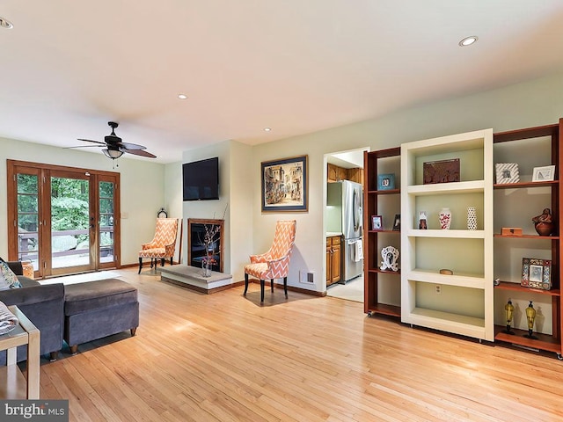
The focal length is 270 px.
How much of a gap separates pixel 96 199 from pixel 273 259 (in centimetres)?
430

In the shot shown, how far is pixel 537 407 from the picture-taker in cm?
178

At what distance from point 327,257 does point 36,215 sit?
5.39m

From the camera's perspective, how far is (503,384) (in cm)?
202

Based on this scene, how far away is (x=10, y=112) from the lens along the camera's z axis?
11.5 feet

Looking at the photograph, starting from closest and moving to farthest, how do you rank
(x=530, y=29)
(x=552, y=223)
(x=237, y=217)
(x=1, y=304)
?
(x=1, y=304)
(x=530, y=29)
(x=552, y=223)
(x=237, y=217)

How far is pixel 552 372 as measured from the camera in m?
2.17

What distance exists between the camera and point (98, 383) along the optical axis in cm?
204

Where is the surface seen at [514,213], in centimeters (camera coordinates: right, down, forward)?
(237, 2, 280)

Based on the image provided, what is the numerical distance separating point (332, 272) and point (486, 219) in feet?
8.24

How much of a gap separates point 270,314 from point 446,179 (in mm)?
2624

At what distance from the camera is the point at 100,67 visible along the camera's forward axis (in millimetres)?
2410

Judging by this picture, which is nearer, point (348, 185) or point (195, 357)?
point (195, 357)

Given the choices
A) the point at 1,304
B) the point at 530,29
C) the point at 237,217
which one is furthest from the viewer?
the point at 237,217

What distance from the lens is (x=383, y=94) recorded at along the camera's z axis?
2996 millimetres

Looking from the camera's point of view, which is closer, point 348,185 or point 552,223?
point 552,223

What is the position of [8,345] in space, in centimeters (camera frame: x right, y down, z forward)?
(-130, 64, 131)

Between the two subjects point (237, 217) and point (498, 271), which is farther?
point (237, 217)

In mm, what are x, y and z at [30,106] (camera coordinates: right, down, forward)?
(-3013, -1251, 3293)

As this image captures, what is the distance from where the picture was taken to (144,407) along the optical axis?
5.86 feet

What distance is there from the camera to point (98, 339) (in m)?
2.80

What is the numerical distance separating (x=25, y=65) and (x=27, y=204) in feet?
12.3

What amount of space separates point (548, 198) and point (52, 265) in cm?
760
